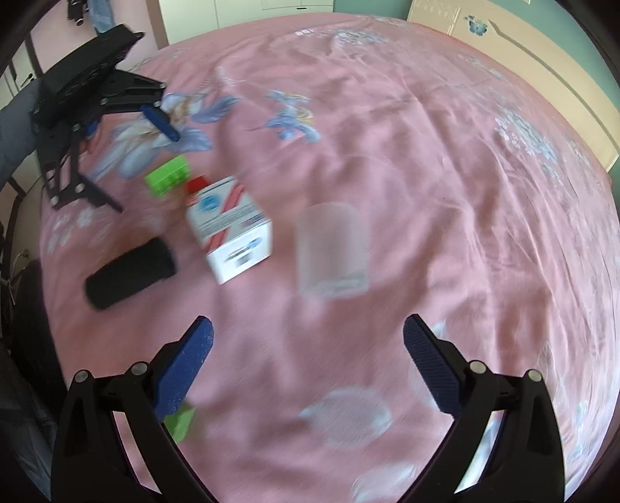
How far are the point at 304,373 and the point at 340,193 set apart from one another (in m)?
0.148

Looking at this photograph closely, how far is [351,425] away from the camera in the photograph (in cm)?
12.3

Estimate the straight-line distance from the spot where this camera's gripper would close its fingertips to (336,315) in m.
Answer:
0.038

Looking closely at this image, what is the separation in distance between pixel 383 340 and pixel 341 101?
0.285 meters

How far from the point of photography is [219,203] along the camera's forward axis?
14.9 centimetres

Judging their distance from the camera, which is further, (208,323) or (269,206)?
(269,206)

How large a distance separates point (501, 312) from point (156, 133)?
0.441 meters

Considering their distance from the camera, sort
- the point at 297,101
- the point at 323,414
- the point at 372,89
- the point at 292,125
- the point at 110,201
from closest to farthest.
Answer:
the point at 323,414
the point at 110,201
the point at 292,125
the point at 297,101
the point at 372,89

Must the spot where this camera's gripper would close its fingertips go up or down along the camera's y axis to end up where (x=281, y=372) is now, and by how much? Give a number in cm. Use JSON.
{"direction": "down", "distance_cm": 4.2}

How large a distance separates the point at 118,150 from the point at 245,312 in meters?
0.298

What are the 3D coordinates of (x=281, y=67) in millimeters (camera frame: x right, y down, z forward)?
(-45, -324, 318)

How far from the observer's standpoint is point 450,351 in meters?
0.073

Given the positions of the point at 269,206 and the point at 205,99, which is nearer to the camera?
the point at 269,206

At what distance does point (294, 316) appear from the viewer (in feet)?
0.528

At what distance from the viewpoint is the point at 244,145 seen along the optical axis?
224 millimetres

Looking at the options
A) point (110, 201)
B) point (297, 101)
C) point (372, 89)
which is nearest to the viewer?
point (110, 201)

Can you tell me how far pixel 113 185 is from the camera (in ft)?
0.648

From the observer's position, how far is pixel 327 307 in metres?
0.164

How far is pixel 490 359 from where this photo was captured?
138mm

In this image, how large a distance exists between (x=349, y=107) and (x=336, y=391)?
1.004 feet

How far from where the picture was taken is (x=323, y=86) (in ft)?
0.939

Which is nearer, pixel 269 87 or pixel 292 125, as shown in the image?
pixel 292 125

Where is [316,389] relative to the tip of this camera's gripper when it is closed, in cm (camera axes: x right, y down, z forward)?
(0.5, 5.2, 0.7)

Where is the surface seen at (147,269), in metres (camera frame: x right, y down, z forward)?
(-0.113, 0.011, 0.140)

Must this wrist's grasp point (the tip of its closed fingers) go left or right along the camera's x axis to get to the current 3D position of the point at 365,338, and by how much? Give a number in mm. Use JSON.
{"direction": "right", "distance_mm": 39}

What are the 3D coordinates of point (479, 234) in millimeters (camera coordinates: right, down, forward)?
(171, -19, 190)

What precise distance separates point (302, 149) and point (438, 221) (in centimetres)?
14.8
